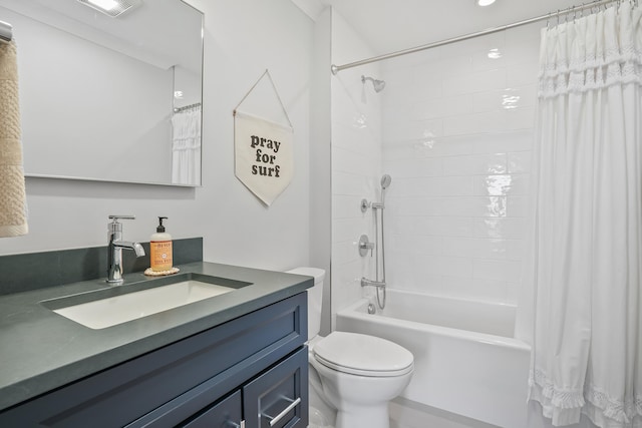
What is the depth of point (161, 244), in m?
1.121
